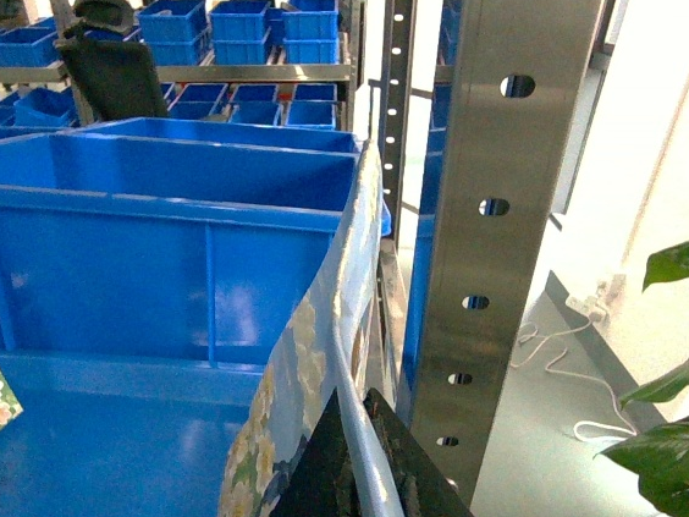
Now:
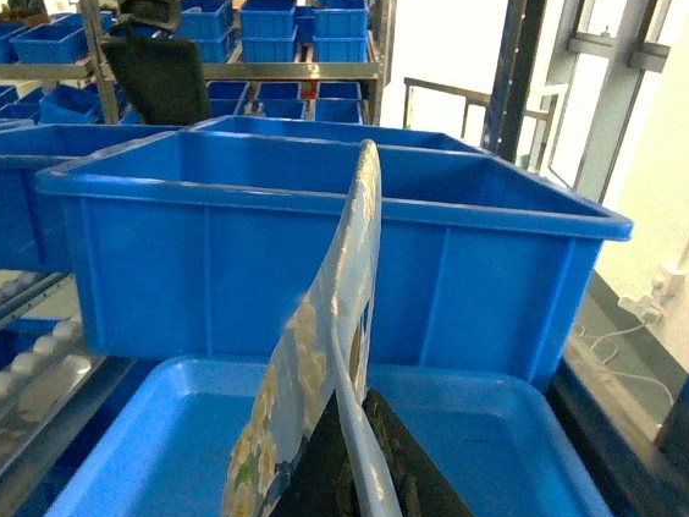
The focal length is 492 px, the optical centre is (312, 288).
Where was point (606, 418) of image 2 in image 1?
hidden
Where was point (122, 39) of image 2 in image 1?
[76, 43]
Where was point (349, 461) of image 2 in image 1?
on the gripper
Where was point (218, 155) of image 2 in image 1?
[91, 159]
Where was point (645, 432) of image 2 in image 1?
hidden
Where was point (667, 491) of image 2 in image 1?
hidden
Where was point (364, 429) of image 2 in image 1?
on the gripper
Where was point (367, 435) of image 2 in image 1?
on the gripper
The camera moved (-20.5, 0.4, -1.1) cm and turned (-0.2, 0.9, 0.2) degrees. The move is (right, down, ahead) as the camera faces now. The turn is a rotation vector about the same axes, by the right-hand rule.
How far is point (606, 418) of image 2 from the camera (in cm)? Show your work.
In image 1: hidden, so can't triangulate
Estimated depth ~ 40.2 cm
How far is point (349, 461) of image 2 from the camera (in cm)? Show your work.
In image 1: it moves with the camera, so can't triangulate
Estimated depth ~ 7.3 cm
